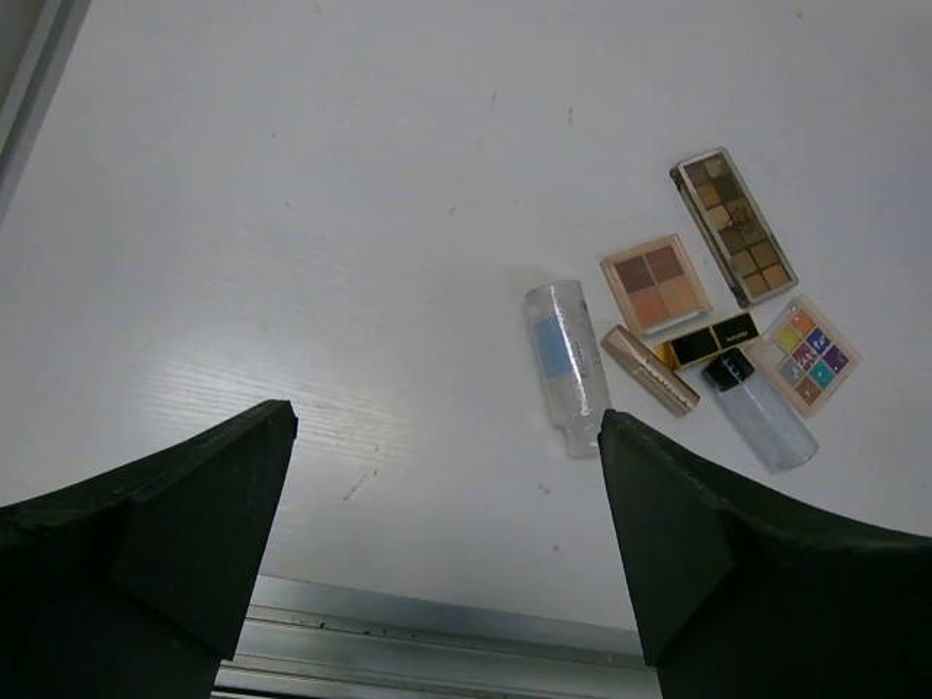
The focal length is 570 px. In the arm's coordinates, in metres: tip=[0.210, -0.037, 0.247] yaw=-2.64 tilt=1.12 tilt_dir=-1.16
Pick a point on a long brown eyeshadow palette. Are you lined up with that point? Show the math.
Long brown eyeshadow palette: at (743, 243)
Going straight down, the gripper lands at: (392, 462)
Error right in the image ≈ 0.271 m
Error up in the image ≈ 0.176 m
Image right, in the arm's axes = (cos(yaw), sin(yaw)) = (cos(-2.64), sin(-2.64)) = (-0.877, -0.481)
Image up, in the arm's axes = (-sin(yaw), cos(yaw)) = (0.481, -0.877)
Move = error right · image right + error up · image up = 0.271 · (-0.877, -0.481) + 0.176 · (0.481, -0.877) = (-0.153, -0.285) m
Goal = tip + move = (0.210, -0.037) + (-0.153, -0.285) = (0.057, -0.322) m
Distance to move = √((-0.153)² + (-0.285)²) = 0.323 m
Lined up (within 0.02 m)? 0.323 ≥ 0.02, so no
